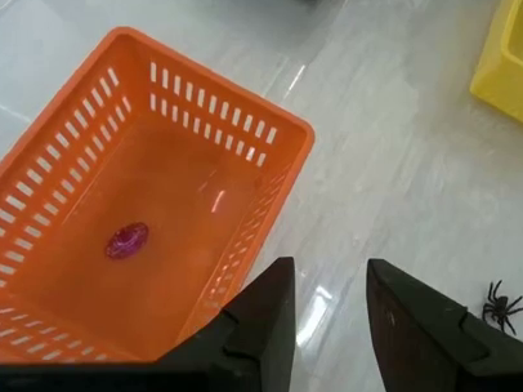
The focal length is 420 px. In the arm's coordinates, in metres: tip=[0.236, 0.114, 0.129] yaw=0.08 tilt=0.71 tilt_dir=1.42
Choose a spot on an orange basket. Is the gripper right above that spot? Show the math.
Orange basket: pixel (111, 227)
Where the gripper would land: (267, 315)
Gap right in the picture ~ -0.087 m
Gap up in the picture ~ 0.044 m
Picture right, in the arm's axes = (cos(yaw), sin(yaw)) = (cos(0.08), sin(0.08)) = (0.997, 0.080)
Picture up, in the arm's axes = (-sin(yaw), cos(yaw)) = (-0.080, 0.997)
Move = gap right * picture right + gap up * picture up = -0.087 * (0.997, 0.080) + 0.044 * (-0.080, 0.997) = (-0.090, 0.037) m
Goal = tip + move = (0.236, 0.114) + (-0.090, 0.037) = (0.146, 0.151) m
Length of the move = sqrt((-0.090)**2 + 0.037**2) = 0.097 m
Lined up (within 0.02 m)? 0.097 >= 0.02, so no
